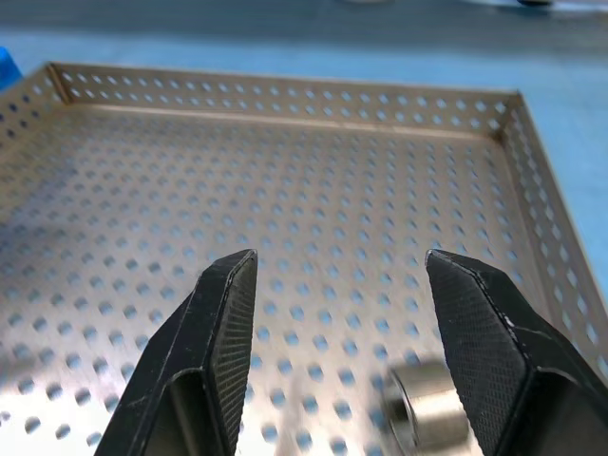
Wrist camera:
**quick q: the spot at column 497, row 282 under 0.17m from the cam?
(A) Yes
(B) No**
A

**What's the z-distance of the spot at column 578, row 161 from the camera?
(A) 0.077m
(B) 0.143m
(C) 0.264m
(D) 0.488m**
C

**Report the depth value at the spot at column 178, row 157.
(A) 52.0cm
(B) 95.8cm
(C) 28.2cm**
C

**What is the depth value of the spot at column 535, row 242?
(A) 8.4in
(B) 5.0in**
A

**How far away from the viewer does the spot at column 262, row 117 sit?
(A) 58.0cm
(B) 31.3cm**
B

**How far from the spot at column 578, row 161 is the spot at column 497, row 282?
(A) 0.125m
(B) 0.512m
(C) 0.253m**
C

